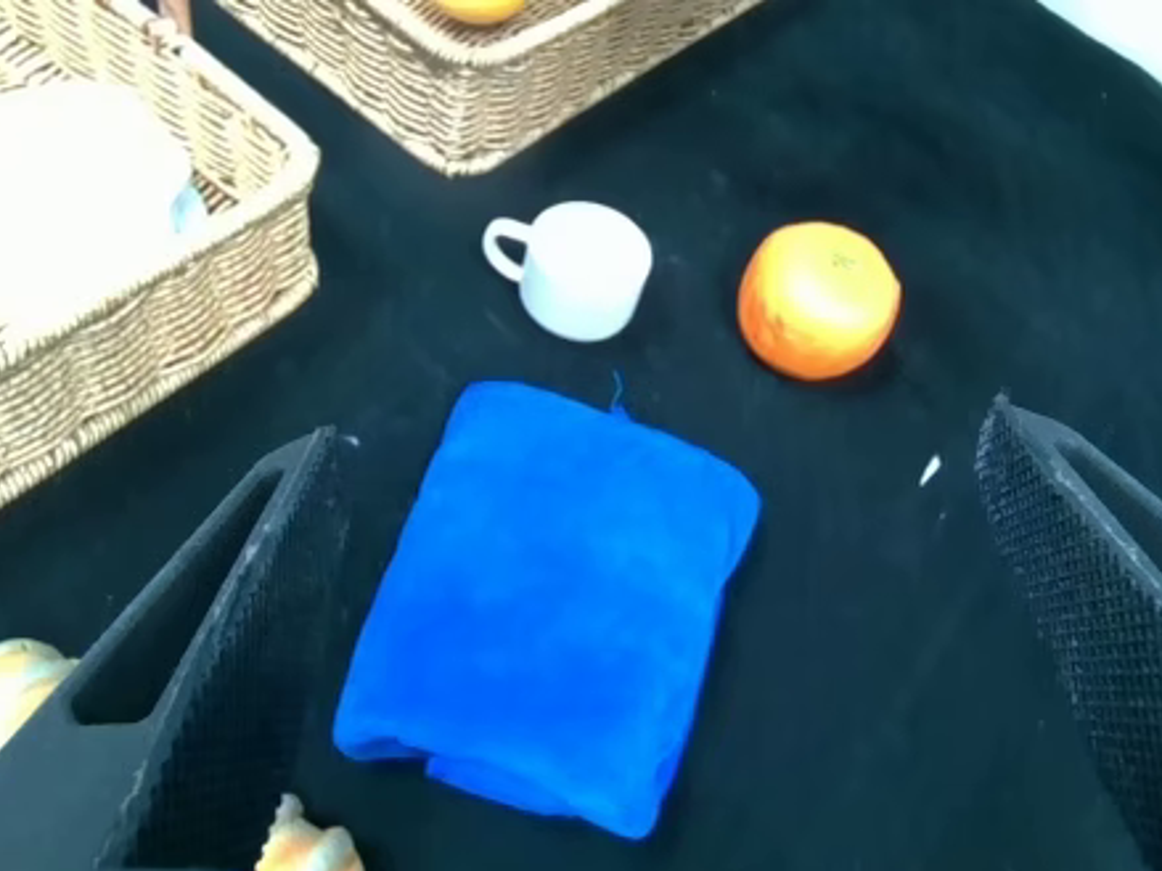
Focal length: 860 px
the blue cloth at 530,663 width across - 11.4 cm.
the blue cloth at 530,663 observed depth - 27.4 cm.
